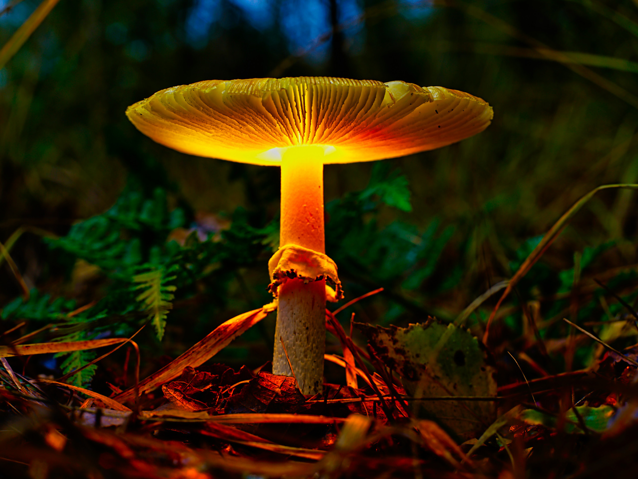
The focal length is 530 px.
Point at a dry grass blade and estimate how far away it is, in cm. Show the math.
Pixel: (238, 417)
Edge pixels: (141, 414), (345, 420)
Size in the image = sqrt((345 - 141)^2 + (420 - 414)^2) = 204 px
True size: about 5.0 cm
Distance from the camera = focal length * true size / size in the image = 530 * 5.0 / 204 = 13.0 cm
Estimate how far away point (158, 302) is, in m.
0.162
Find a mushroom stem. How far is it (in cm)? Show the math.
Pixel: (292, 291)
Edge pixels: (302, 146), (302, 391)
Size in the image = 391 - 146 = 245 px
True size: about 8.0 cm
Distance from the camera = focal length * true size / size in the image = 530 * 8.0 / 245 = 17.3 cm
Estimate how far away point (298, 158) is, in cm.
18.1
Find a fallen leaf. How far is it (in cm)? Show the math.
Pixel: (440, 371)
Edge pixels: (357, 324), (493, 418)
Size in the image = sqrt((493 - 357)^2 + (418 - 324)^2) = 165 px
True size: about 4.7 cm
Distance from the camera = focal length * true size / size in the image = 530 * 4.7 / 165 = 15.1 cm
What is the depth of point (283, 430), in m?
0.137
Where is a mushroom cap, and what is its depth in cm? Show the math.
Pixel: (308, 119)
Edge pixels: (130, 119), (489, 116)
Size in the image = sqrt((489 - 130)^2 + (119 - 116)^2) = 359 px
True size: about 10.6 cm
Distance from the camera = focal length * true size / size in the image = 530 * 10.6 / 359 = 15.6 cm
